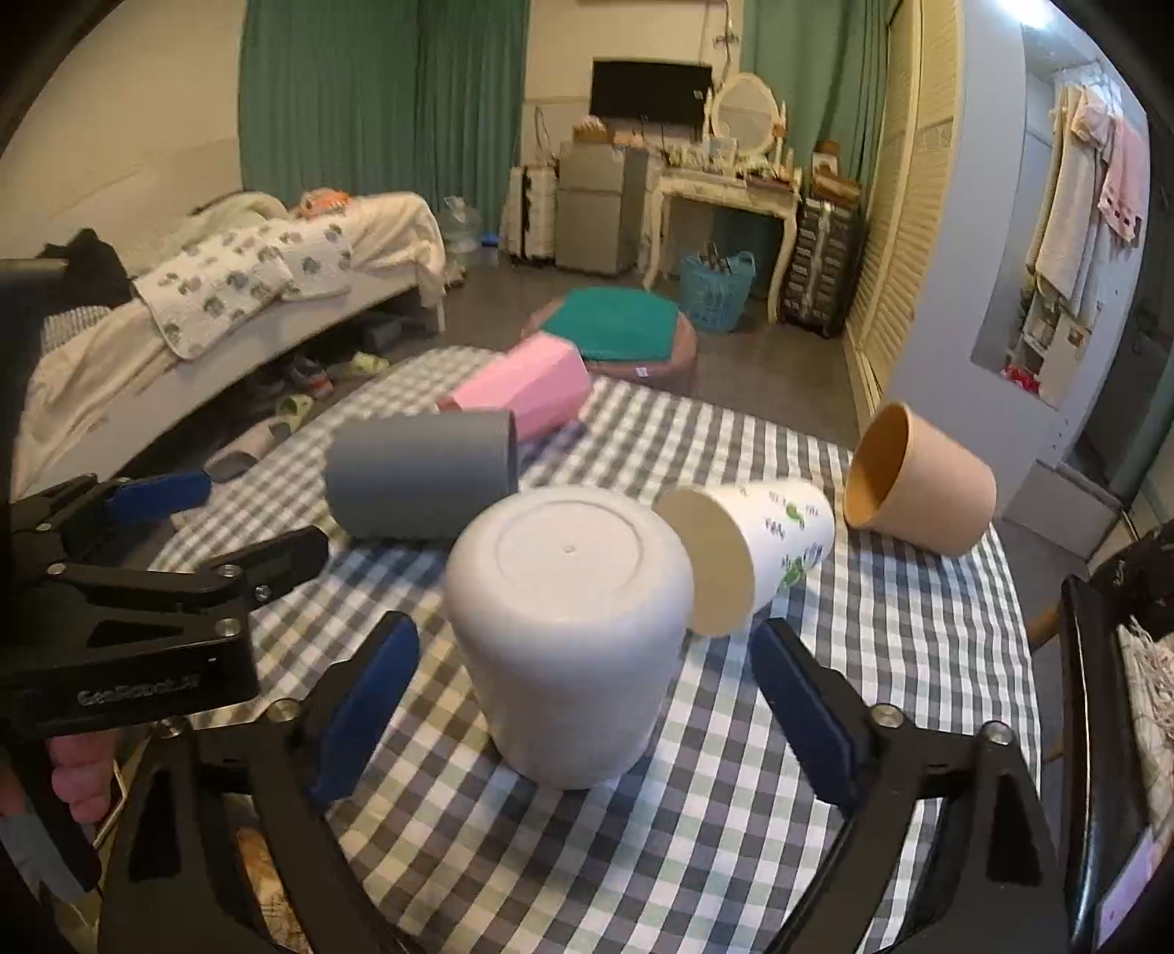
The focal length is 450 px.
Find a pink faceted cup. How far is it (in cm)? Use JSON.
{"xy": [525, 390], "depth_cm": 28.5}
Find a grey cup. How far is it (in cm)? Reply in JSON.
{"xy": [423, 474], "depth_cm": 20.7}
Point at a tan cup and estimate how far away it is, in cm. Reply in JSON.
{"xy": [921, 478], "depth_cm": 20.9}
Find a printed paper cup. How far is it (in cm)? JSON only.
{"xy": [749, 555], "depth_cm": 16.9}
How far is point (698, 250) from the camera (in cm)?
230.2
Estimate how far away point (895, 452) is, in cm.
26.8
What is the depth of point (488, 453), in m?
0.208
